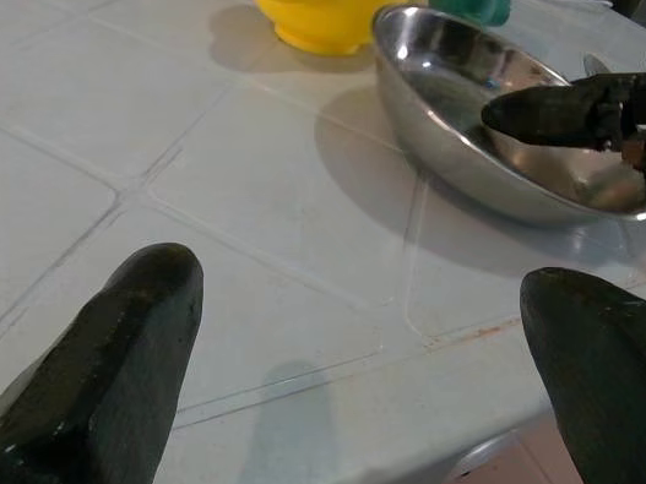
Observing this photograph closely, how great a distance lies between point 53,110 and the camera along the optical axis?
0.228 metres

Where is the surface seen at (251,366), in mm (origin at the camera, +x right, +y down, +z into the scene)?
(-22, 39, 157)

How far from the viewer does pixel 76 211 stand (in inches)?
7.36

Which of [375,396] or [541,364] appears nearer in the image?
[541,364]

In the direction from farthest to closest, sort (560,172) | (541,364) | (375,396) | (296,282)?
(560,172) → (296,282) → (375,396) → (541,364)

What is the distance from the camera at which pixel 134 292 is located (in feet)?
0.251

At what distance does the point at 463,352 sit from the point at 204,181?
126 mm

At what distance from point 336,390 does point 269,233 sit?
0.233 ft

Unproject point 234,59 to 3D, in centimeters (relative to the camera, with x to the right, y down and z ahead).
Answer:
(-5.2, -10.8, 29.8)

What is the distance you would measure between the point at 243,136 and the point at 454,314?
0.427 ft

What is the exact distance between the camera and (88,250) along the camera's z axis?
0.175 meters

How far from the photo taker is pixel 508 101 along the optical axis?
0.876 feet

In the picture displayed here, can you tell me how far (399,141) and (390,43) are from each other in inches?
2.53

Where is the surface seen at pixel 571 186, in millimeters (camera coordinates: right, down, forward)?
(134, -30, 266)

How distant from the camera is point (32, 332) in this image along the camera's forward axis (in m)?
0.149

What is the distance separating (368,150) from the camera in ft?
0.843

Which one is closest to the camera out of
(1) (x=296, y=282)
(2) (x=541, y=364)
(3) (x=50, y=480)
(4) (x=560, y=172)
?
(3) (x=50, y=480)

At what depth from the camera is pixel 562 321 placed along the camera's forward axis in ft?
0.283

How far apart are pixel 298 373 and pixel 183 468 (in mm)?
44

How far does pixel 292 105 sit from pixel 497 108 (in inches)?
4.39

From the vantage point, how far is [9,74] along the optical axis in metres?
0.242

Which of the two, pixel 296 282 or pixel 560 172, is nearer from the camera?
pixel 296 282

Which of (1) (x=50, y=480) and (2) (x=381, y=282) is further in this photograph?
(2) (x=381, y=282)
